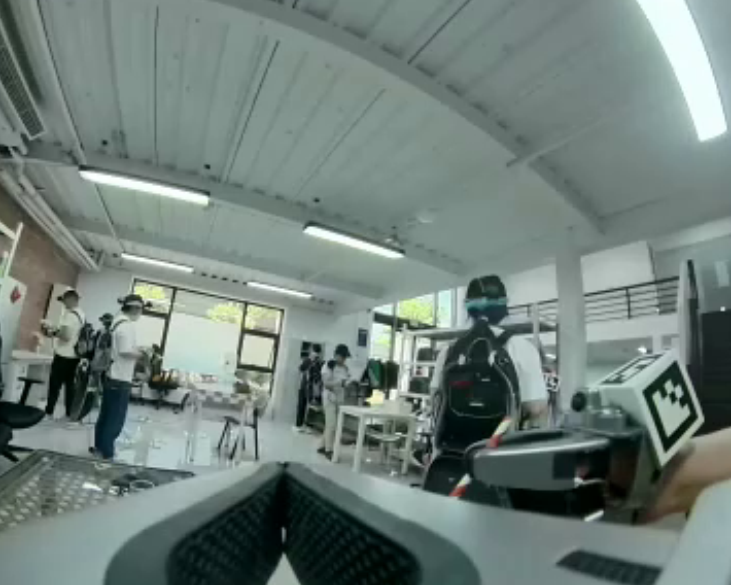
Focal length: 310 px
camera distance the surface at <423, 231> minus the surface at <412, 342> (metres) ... -0.93
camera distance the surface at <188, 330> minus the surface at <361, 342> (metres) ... -1.01
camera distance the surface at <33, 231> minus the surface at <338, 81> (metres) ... 0.82
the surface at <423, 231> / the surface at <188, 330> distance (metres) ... 3.76
